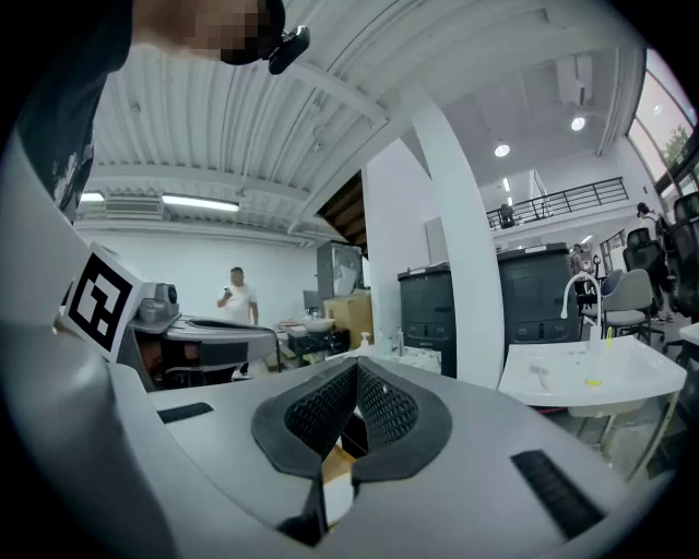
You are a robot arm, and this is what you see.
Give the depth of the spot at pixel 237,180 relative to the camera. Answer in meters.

1.718 meters, roughly.

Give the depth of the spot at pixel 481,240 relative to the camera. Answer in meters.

0.658 meters, roughly.

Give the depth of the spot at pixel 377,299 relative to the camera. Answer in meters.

1.470 meters, roughly.

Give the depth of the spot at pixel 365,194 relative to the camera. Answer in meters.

1.673 meters, roughly.

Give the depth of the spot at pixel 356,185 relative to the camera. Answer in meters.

2.119 meters, roughly.

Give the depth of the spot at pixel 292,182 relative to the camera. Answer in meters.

2.183 meters, roughly.

